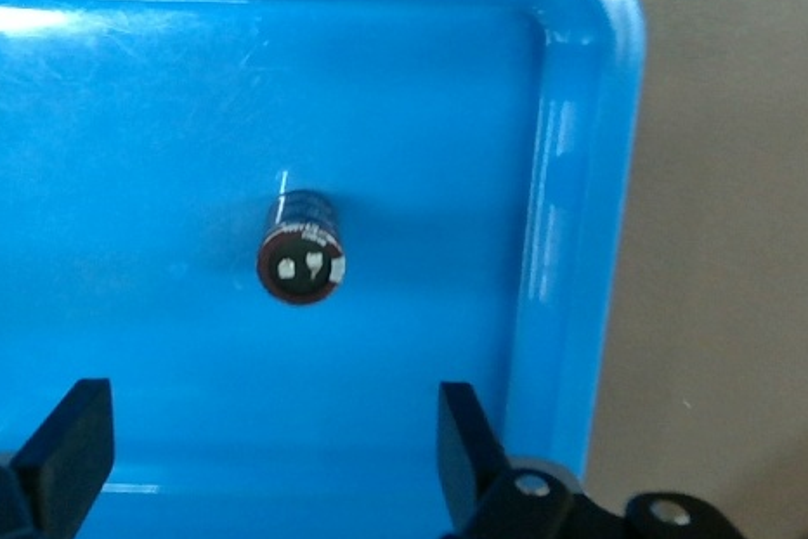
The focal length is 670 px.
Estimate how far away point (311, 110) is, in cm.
26.4
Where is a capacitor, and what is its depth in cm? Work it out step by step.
Location: (300, 259)
Opposite edges: (260, 248), (342, 248)
Apparent size = 342 - 260 = 82 px
Physical size ~ 2.8 cm
Depth = focal length * physical size / apparent size = 670 * 2.8 / 82 = 22.9 cm
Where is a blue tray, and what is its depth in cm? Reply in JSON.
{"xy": [35, 129], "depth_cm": 26.4}
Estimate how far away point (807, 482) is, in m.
0.310
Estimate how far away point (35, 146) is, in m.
0.266
